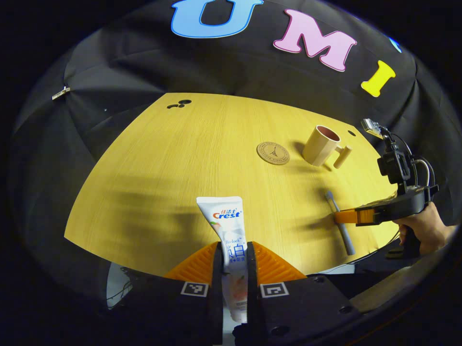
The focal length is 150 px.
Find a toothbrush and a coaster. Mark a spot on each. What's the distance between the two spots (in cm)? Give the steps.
Toothbrush: pixel (327, 195), depth ≈ 33.1 cm
Coaster: pixel (272, 152), depth ≈ 40.7 cm
Gap in the image plane ≈ 18.0 cm
Depth gap = 40.7 − 33.1 = 7.6 cm
Distance = √(gap in the image plane² + depth gap²) = √(18.0² + 7.6²) = 19.5 cm
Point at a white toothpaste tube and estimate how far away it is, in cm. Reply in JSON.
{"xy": [221, 208], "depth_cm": 13.1}
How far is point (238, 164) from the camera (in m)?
0.360
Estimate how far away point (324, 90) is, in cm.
53.7
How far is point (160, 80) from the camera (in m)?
0.512
